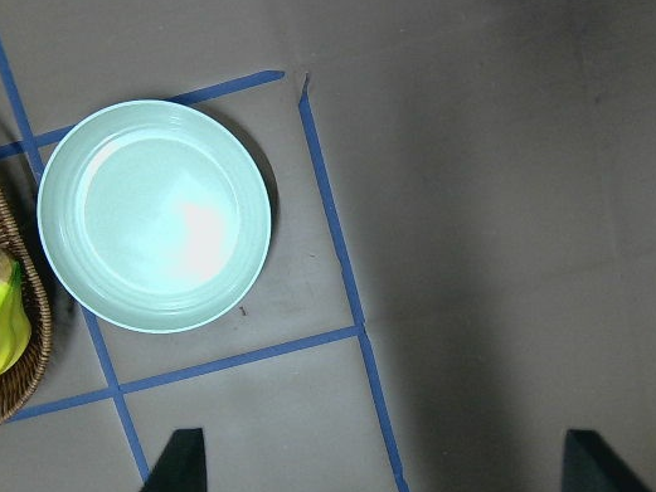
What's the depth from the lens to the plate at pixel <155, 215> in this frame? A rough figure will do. about 51 cm
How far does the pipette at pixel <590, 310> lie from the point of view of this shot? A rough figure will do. not visible
